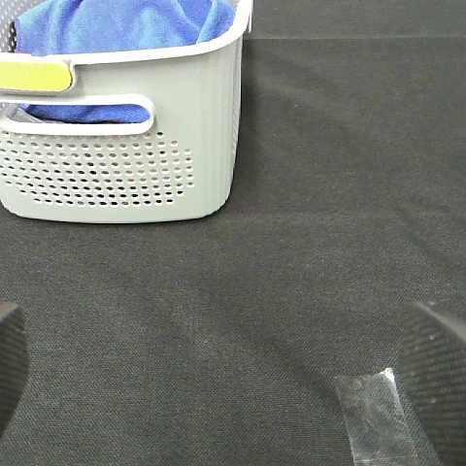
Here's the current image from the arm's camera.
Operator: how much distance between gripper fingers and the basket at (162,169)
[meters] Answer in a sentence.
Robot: Measured from the fingertips, the basket at (162,169) is 0.311 meters away.
